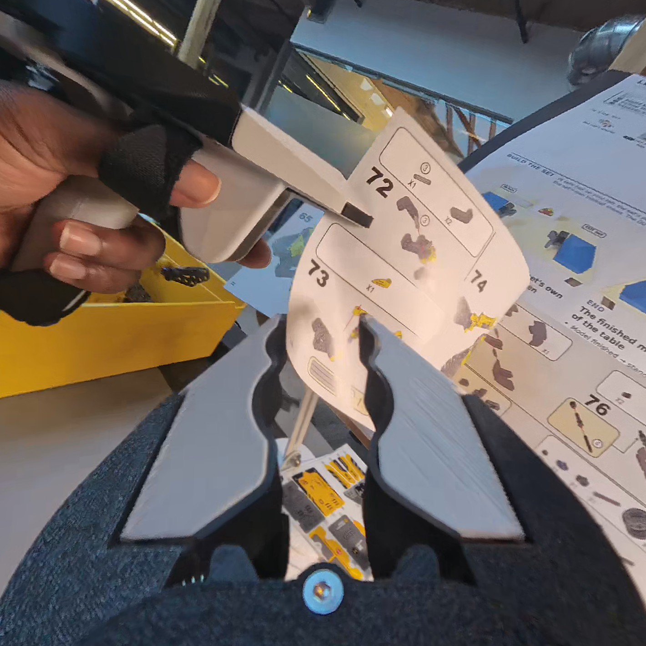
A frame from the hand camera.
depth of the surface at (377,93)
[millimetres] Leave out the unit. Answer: 5113
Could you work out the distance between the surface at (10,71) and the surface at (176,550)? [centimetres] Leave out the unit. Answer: 19.3
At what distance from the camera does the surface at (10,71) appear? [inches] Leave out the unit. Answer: 6.1
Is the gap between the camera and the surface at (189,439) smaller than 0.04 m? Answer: no
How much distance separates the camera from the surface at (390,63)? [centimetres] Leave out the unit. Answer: 450.5
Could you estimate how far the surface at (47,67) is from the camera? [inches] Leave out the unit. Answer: 5.2
